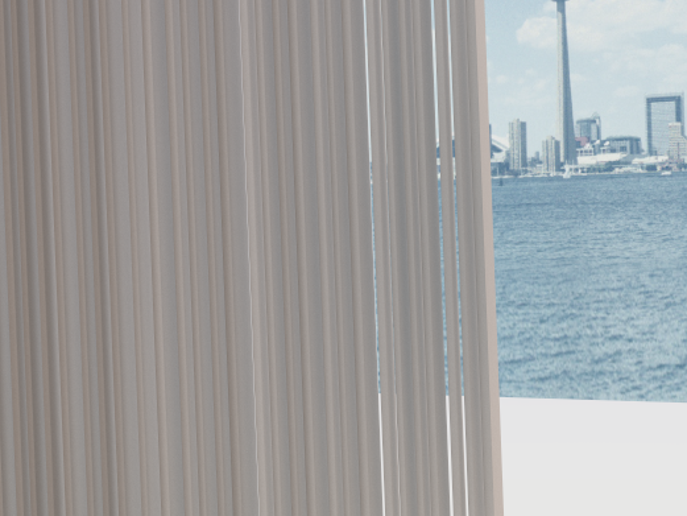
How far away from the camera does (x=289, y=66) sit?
1919 millimetres

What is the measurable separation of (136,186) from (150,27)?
26 cm

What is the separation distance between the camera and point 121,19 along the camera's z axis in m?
1.85

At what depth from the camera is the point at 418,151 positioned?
193 cm

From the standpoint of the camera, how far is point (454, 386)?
1.95 metres

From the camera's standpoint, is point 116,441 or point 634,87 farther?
point 634,87

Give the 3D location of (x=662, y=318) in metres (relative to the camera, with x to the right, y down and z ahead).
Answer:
(8.32, 1.57, 30.45)

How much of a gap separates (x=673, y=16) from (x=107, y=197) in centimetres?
2993

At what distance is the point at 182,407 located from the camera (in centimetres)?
189

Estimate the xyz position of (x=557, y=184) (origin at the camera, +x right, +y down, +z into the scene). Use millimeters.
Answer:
(5740, -1985, 31259)

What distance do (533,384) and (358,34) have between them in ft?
101

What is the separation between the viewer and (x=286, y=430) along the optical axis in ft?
6.39

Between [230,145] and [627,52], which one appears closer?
[230,145]

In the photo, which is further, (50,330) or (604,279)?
(604,279)

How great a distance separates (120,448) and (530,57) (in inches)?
1198

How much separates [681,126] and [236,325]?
97.1 feet

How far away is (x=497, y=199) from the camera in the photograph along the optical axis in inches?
1256

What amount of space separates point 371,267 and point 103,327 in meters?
0.45

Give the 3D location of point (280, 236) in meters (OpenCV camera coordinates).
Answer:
(-0.10, -0.04, 1.93)

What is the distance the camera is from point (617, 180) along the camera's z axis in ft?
101

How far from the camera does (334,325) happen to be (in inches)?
76.5
